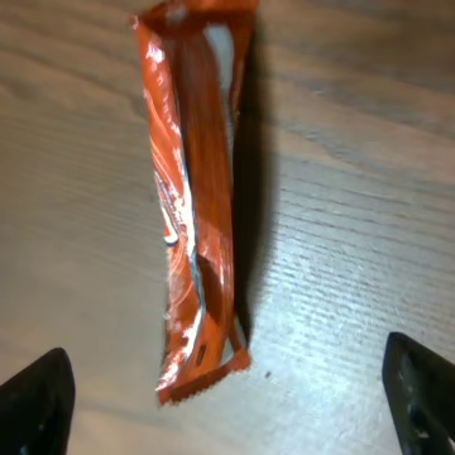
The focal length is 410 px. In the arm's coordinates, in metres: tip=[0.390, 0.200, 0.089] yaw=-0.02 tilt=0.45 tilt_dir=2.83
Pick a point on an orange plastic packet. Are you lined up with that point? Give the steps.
Orange plastic packet: pixel (192, 32)
Going straight down, the gripper lands at: (313, 244)
Error right in the picture ~ -0.039 m
Error up in the picture ~ 0.083 m
Picture right, in the arm's axes = (cos(yaw), sin(yaw)) = (cos(-0.02), sin(-0.02)) = (1.000, -0.020)
Picture up, in the arm's axes = (-sin(yaw), cos(yaw)) = (0.020, 1.000)
Move = error right * picture right + error up * picture up = -0.039 * (1.000, -0.020) + 0.083 * (0.020, 1.000) = (-0.037, 0.084) m
Target = tip + move = (0.390, 0.200) + (-0.037, 0.084) = (0.353, 0.284) m
Length of the move = sqrt((-0.037)**2 + 0.084**2) = 0.092 m
Lined up (within 0.02 m)? 0.092 >= 0.02, so no
